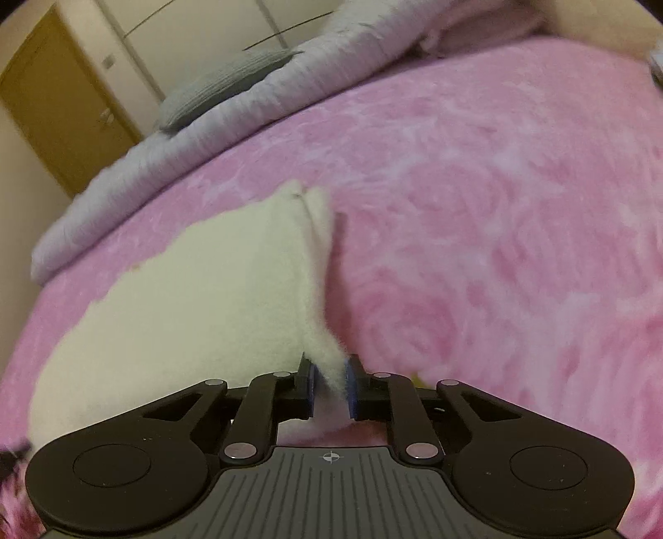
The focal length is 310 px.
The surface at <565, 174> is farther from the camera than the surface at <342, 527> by 17 centimeters.
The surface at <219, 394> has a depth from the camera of 8 centimeters.
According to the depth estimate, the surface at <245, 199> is 44 centimeters from the camera.
